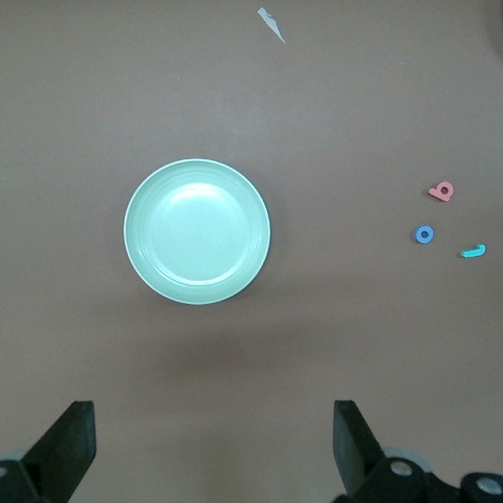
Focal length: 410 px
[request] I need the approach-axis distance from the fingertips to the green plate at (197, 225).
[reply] ~41.0 centimetres
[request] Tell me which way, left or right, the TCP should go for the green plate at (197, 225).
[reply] Left
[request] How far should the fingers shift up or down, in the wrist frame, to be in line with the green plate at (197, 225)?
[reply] 6.9 centimetres up
